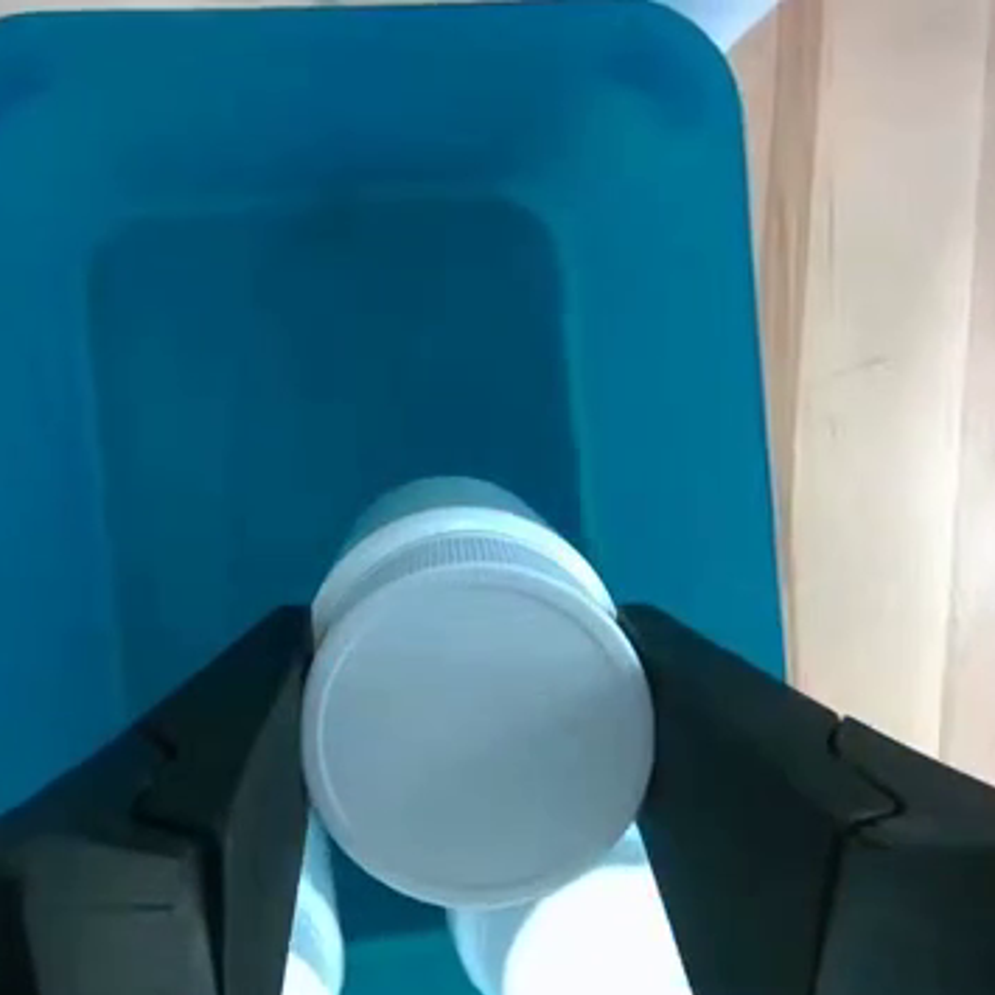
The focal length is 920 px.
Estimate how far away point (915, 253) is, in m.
0.222
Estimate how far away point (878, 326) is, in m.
0.221
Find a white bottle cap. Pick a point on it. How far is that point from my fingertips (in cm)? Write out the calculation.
Where the fingertips would meet: at (487, 657), depth ~ 10.9 cm
White bottle cap: at (477, 690), depth ~ 8.9 cm
Ahead = object depth - fingertip depth = 8.9 - 10.9 = -2.0 cm
Right of the fingertips ~ -0.3 cm
Down from the fingertips ~ 0.0 cm
Total distance = sqrt(ahead**2 + right**2 + down**2) = sqrt((-2.0)**2 + (-0.3)**2 + 0.0**2) = 2.0 cm
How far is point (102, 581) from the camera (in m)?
0.196
